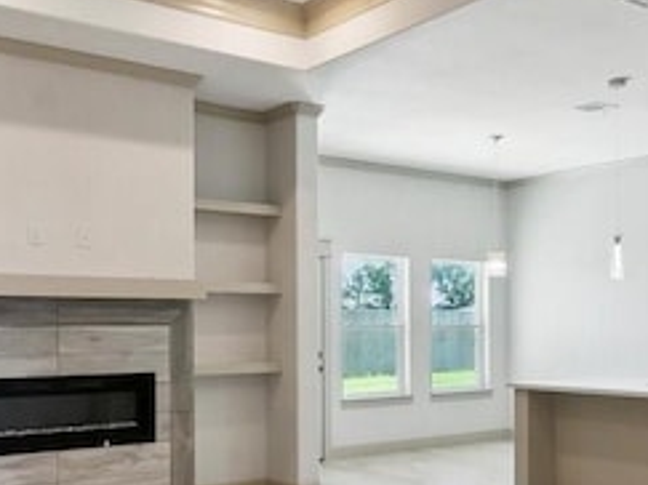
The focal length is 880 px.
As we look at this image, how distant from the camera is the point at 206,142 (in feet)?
22.3

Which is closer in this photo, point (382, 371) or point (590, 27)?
point (590, 27)

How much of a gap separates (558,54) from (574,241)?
173 inches

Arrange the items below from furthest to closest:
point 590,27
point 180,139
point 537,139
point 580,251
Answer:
point 580,251
point 537,139
point 180,139
point 590,27

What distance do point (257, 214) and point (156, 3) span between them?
1.91 metres

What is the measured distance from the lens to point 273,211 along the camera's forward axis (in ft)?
22.0

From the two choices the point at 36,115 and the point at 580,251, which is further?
the point at 580,251

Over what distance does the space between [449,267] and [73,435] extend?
5.41 metres

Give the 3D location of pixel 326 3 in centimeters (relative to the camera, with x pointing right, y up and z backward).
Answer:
(3, 148, -566)

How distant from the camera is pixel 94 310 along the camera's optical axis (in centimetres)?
556

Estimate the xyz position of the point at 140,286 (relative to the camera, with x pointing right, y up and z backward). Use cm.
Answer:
(-115, -29, -559)

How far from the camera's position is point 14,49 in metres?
5.40

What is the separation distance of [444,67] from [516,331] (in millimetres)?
5141

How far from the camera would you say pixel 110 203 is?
5.71m

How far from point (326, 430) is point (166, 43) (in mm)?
4422

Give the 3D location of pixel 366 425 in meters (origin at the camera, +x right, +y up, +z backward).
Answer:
(0.44, -1.86, -8.78)

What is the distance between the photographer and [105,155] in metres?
5.72

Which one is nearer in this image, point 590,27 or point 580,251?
point 590,27

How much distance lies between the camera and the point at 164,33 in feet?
17.4

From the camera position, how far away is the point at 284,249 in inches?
264

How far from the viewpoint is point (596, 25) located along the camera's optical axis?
5.01m

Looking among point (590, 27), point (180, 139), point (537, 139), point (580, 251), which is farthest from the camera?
point (580, 251)

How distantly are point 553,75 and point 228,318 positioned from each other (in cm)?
294
